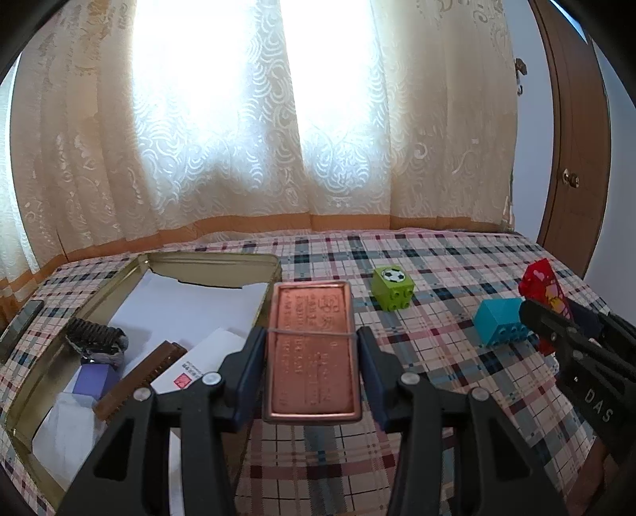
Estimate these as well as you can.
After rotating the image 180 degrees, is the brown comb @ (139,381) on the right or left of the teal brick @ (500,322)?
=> right
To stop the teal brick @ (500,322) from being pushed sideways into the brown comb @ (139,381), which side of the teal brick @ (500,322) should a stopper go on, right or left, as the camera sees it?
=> left
